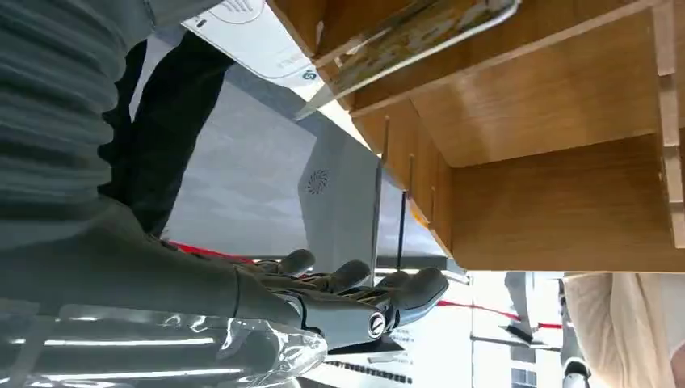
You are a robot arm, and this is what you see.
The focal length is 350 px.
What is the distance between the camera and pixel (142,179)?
85.8 centimeters.
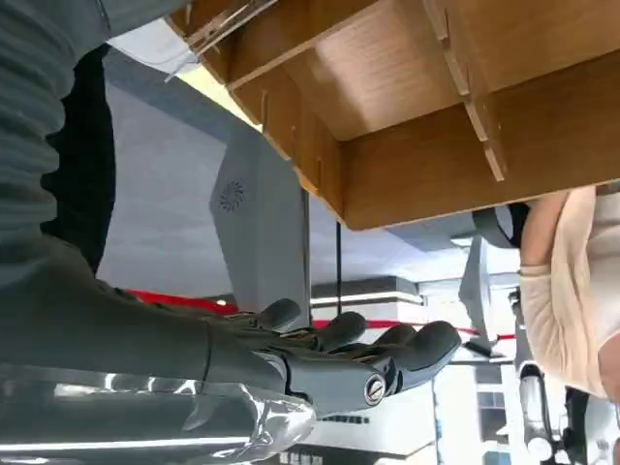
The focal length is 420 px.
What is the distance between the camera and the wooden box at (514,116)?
21.0 centimeters.
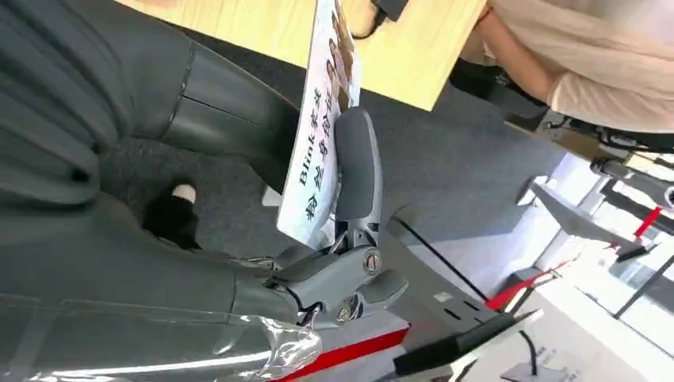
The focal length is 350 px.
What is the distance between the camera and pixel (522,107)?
98.8 centimeters.
